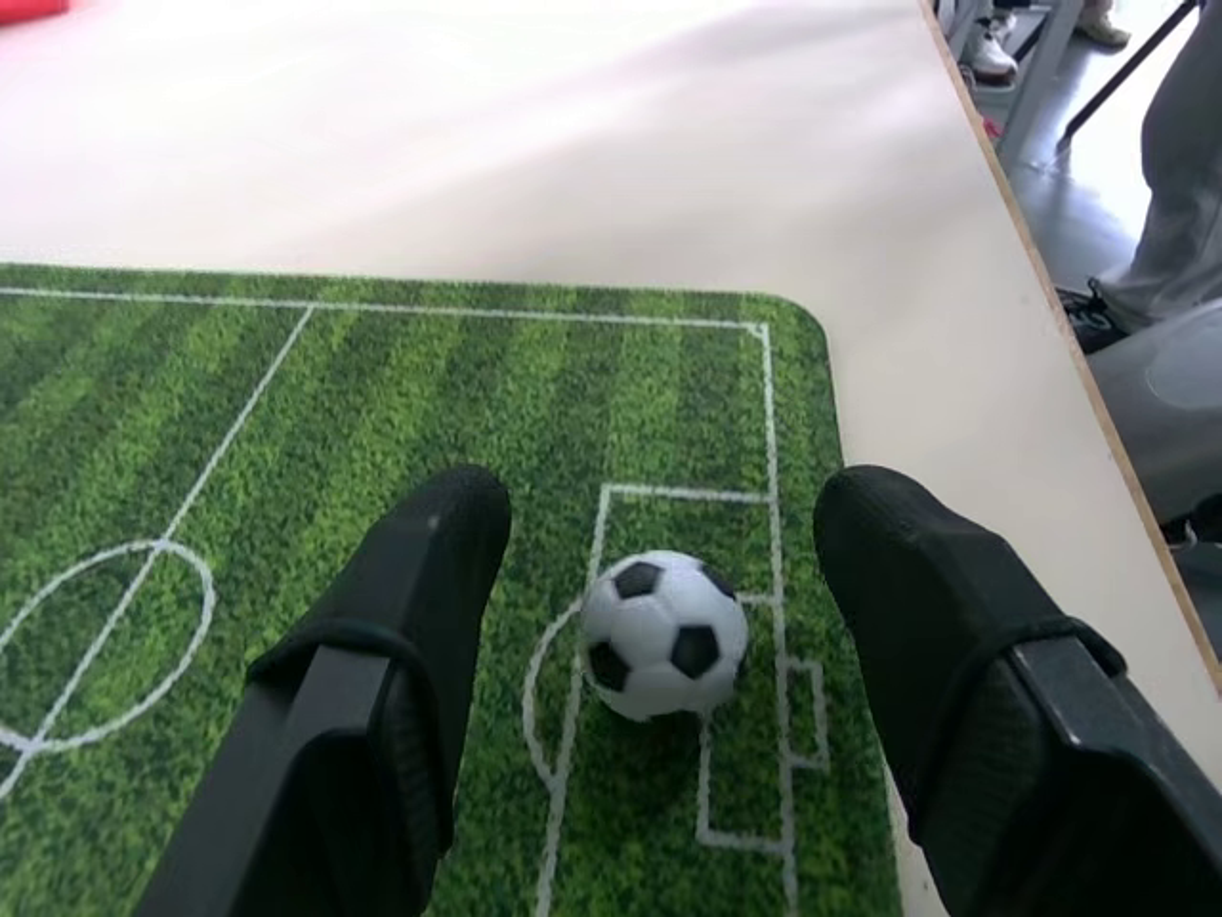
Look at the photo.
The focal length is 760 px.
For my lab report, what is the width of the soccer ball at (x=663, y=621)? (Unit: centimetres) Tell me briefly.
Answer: It measures about 2.1 centimeters.
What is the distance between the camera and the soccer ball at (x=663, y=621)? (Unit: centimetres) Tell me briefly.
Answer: I'd say 9.5 centimeters.
